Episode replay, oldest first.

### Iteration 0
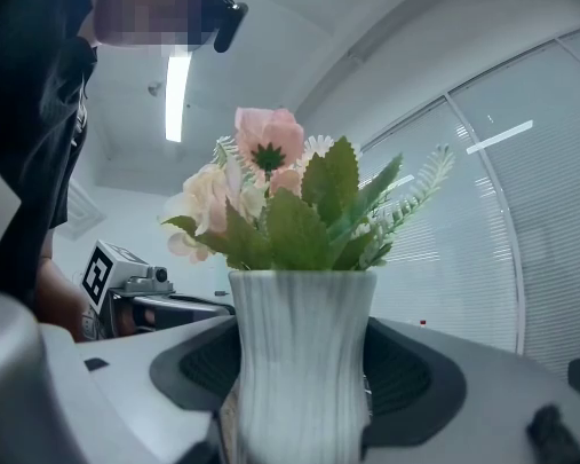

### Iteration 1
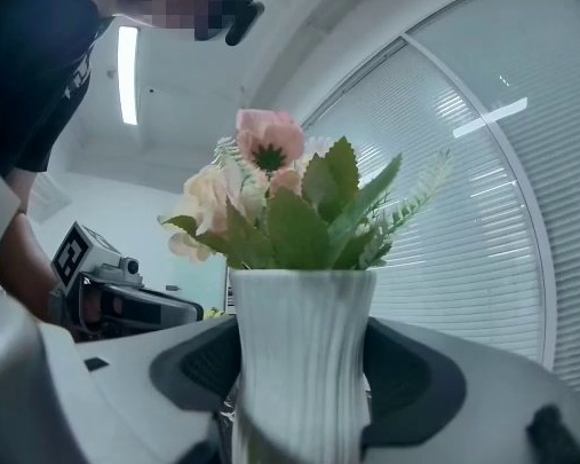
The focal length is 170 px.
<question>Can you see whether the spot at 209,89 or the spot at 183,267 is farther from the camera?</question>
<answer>the spot at 183,267</answer>
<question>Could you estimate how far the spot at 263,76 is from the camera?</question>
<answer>5.3 ft</answer>
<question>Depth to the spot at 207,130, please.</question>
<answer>8.0 ft</answer>
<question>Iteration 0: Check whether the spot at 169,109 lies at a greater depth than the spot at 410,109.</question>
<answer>yes</answer>
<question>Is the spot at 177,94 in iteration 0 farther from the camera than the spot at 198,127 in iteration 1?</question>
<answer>no</answer>
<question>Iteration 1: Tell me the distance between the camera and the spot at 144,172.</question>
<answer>8.0 ft</answer>
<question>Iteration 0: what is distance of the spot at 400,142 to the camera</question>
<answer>3.7 ft</answer>
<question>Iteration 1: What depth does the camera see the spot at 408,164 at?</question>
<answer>1.9 ft</answer>
